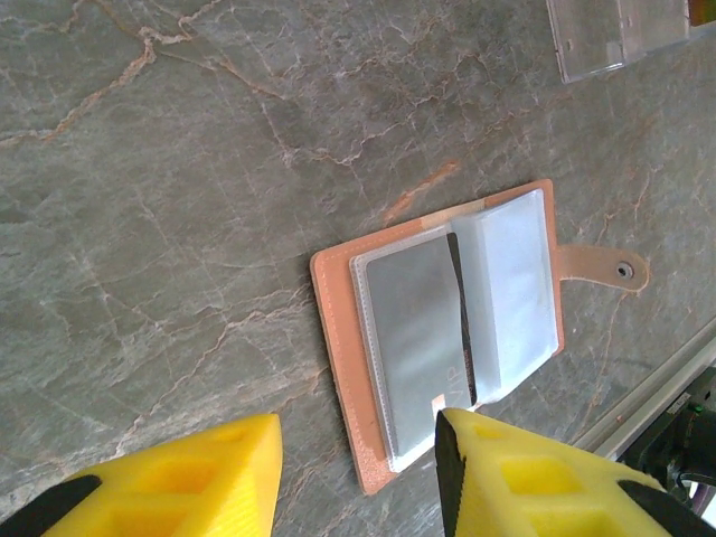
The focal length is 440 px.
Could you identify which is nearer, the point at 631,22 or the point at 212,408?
the point at 212,408

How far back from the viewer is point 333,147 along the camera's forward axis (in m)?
0.17

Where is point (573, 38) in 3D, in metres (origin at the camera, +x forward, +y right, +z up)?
(0.258, 0.130, 0.137)

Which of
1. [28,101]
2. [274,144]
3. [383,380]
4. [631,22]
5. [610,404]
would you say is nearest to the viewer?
[28,101]

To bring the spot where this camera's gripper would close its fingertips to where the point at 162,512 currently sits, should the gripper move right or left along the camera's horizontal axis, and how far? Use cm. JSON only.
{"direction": "left", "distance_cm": 2.6}

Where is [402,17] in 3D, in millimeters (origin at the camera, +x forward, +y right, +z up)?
(181, 21, 104)

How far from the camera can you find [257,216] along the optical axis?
0.15 m

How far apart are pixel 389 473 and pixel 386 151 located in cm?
13.6

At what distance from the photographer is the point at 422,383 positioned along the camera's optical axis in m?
0.19

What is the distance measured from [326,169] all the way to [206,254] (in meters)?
0.06

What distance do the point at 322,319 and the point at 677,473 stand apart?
412 mm

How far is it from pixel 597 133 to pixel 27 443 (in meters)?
0.33

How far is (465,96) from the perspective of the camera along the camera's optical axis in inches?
8.14

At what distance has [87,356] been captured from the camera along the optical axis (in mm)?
124

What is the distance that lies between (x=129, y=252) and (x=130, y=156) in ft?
0.09

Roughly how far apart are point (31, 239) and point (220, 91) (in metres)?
0.07

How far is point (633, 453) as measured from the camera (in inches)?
13.90

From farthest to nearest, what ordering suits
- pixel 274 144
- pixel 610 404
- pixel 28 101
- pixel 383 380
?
pixel 610 404, pixel 383 380, pixel 274 144, pixel 28 101

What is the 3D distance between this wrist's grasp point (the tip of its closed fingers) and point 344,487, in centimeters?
10.5

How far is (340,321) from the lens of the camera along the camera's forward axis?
0.543ft

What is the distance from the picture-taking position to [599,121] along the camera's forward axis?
28.2 centimetres

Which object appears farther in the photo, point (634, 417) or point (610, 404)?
point (634, 417)

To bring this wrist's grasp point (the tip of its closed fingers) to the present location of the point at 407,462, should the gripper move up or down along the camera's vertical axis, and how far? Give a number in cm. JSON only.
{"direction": "down", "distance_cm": 4.9}

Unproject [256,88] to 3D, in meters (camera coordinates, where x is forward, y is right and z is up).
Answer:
(0.147, -0.032, 0.061)

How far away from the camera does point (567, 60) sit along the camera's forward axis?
0.838 ft

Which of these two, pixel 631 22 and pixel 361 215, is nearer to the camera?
pixel 361 215

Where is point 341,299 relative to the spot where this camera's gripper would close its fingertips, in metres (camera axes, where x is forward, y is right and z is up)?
(0.071, -0.005, 0.024)
